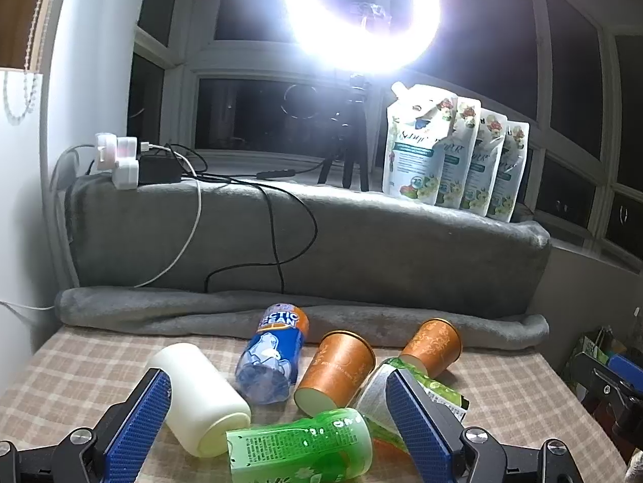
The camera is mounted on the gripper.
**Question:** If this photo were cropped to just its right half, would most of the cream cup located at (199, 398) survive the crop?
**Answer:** no

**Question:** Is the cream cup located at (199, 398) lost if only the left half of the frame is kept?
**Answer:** no

